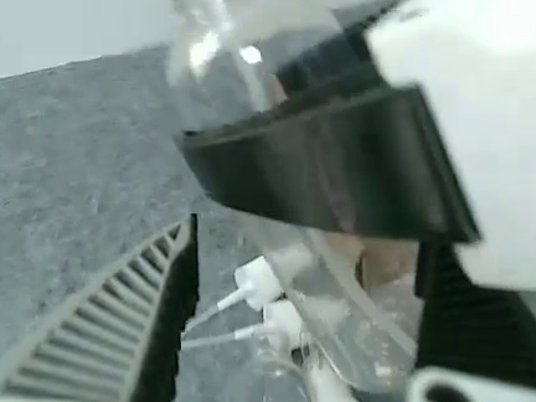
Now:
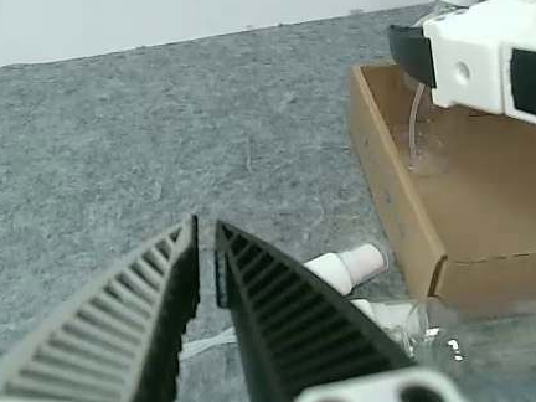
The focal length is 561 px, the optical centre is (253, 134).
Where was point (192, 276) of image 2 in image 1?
on the gripper
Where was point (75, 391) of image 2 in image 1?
on the gripper
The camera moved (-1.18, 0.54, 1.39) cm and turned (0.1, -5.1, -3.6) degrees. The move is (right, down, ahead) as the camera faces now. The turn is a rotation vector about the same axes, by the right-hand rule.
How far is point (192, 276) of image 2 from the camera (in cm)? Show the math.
Match in image 1: it moves with the camera, so can't triangulate
Depth by eye ~ 11.8 cm
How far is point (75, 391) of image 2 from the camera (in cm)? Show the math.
Match in image 1: it moves with the camera, so can't triangulate
Depth by eye ~ 7.9 cm
